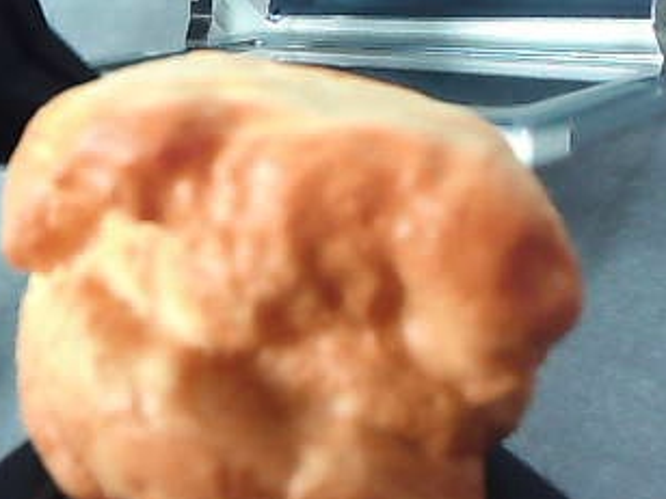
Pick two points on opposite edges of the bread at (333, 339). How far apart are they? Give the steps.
True size ≈ 4.8 cm
Edges: (4, 186), (515, 424)
Size in pixels = √((515 - 4)² + (424 - 186)²) = 564 px
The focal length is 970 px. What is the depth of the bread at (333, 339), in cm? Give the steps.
Depth = focal length · true size / size in pixels = 970 · 4.8 / 564 = 8.3 cm
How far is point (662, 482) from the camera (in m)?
0.33
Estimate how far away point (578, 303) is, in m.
0.08
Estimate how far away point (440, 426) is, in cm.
7.8
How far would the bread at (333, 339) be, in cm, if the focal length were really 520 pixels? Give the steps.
Depth = focal length · true size / size in pixels = 520 · 4.8 / 564 = 4.4 cm
